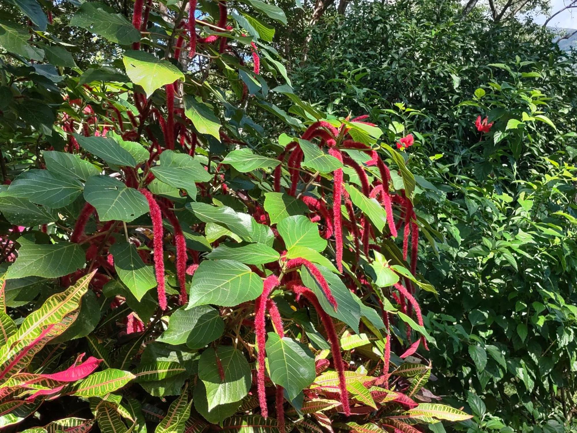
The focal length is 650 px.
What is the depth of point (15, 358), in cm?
141.7
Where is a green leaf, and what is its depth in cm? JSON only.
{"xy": [46, 260], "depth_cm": 151.0}
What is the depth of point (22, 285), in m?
1.593
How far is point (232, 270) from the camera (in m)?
1.507
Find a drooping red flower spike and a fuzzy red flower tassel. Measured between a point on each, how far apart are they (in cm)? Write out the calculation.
Drooping red flower spike: at (262, 338), depth ≈ 146.1 cm
Fuzzy red flower tassel: at (157, 246), depth ≈ 146.7 cm
Offset across the image ≈ 31.6 cm
Depth offset = 146.7 - 146.1 = 0.6 cm
Distance = sqrt(offset across the image^2 + depth offset^2) = sqrt(31.6^2 + 0.6^2) = 31.6 cm
